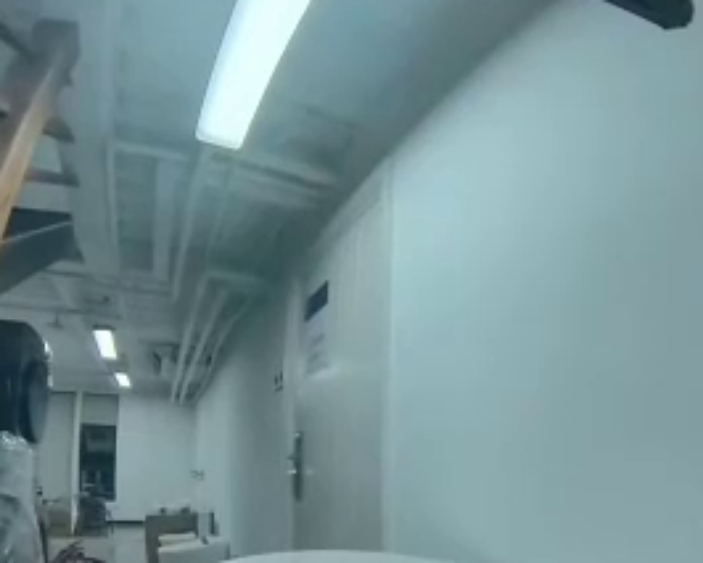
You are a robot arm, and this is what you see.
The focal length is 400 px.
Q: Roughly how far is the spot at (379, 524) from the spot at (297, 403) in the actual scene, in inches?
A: 36.1 in
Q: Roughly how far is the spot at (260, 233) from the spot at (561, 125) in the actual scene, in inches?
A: 78.8 in
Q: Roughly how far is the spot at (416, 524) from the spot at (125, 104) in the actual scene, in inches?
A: 79.6 in
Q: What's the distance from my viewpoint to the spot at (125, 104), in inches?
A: 68.7 in
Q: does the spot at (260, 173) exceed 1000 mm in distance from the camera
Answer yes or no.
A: Yes
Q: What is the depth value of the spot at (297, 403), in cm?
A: 185.9 cm
